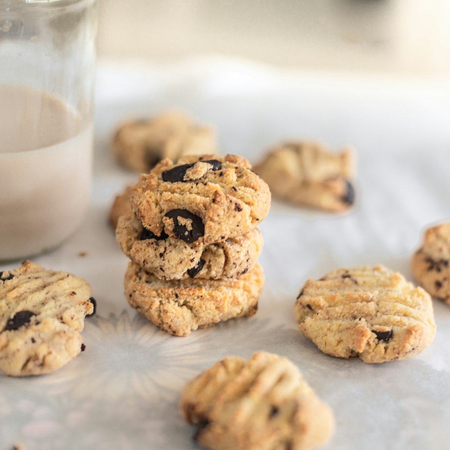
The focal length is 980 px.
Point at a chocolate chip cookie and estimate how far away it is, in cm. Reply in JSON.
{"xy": [186, 253], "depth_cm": 35.7}
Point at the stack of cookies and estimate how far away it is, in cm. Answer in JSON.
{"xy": [194, 242], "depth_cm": 35.3}
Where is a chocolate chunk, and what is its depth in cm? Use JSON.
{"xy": [182, 169], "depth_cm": 37.0}
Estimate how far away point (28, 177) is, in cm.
39.3
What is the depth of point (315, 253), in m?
0.44
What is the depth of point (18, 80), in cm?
40.2
